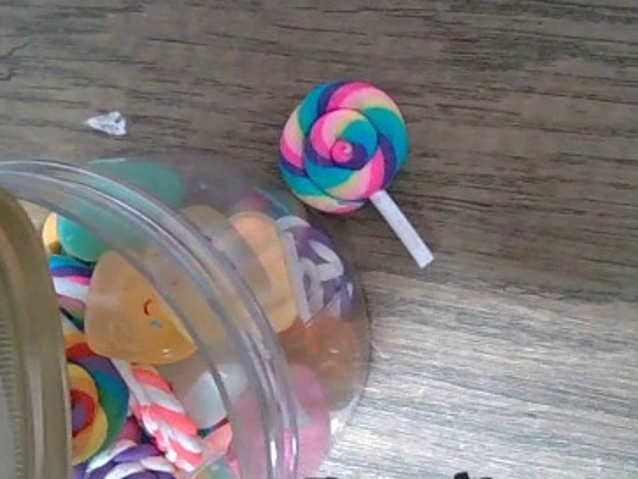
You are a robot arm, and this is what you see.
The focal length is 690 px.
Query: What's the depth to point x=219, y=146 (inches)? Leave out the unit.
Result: 6.1
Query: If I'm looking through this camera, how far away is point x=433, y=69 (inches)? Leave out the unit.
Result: 5.4
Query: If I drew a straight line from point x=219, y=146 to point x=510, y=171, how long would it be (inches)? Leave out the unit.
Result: 2.5
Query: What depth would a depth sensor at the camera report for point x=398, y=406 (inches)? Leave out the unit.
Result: 5.9
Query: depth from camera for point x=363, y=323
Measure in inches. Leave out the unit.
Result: 5.8
